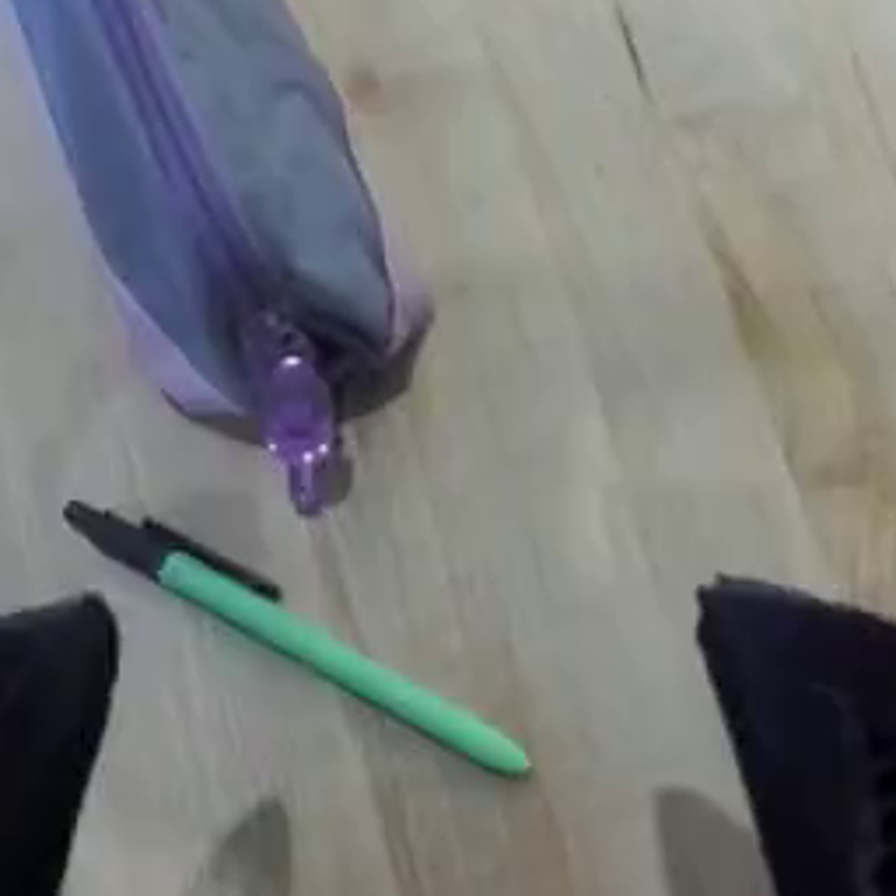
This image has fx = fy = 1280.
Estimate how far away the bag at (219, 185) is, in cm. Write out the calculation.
Actual span ≈ 7.0 cm
Opposite edges: (99, 237), (343, 132)
Span in pixels = √((343 - 99)² + (237 - 132)²) = 266 px
Depth = focal length × actual span / span in pixels = 1280 × 7.0 / 266 = 33.7 cm
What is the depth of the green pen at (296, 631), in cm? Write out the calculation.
Actual span ≈ 14.6 cm
Opposite edges: (73, 504), (529, 763)
Span in pixels = √((529 - 73)² + (763 - 504)²) = 524 px
Depth = focal length × actual span / span in pixels = 1280 × 14.6 / 524 = 35.7 cm
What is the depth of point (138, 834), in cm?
34.1
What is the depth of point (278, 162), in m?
0.302
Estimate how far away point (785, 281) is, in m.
0.379
